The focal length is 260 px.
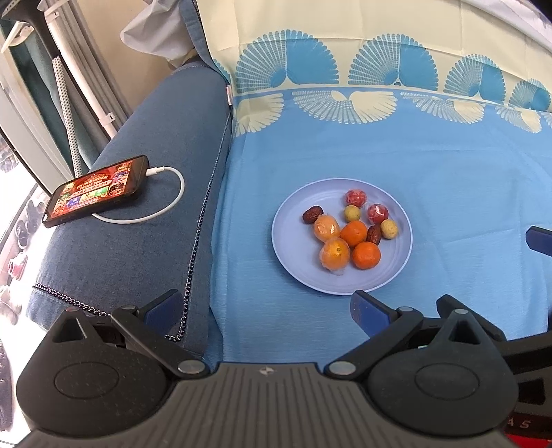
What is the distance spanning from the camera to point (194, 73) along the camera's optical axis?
0.530 metres

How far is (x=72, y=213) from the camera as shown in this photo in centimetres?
24.1

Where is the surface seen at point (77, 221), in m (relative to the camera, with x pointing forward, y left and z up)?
(0.243, 0.228, 0.010)

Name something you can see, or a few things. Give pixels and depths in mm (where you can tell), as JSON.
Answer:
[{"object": "white cable", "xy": [172, 203]}, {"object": "blue cloth", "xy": [448, 144], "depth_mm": 437}, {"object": "pale blue plate", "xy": [293, 241], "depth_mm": 363}, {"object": "denim armrest", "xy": [138, 248], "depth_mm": 249}, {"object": "phone", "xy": [95, 196], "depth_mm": 253}]

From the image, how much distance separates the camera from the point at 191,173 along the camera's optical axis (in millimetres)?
371

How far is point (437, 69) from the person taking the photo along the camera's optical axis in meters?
0.495

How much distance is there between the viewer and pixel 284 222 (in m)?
0.379

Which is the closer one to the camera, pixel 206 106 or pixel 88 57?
pixel 206 106

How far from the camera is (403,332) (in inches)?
2.95

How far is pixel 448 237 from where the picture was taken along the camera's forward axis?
12.65 inches

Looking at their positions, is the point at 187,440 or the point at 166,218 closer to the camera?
the point at 187,440

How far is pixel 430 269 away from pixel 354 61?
0.539 metres

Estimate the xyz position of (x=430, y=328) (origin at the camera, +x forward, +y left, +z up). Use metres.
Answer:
(0.078, -0.062, -0.037)

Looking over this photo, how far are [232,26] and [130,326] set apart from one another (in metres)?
0.676

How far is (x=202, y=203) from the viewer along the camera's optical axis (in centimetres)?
39.4

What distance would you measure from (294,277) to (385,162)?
29.6 centimetres

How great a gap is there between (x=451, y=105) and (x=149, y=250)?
0.775 m

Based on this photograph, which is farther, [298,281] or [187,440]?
[298,281]
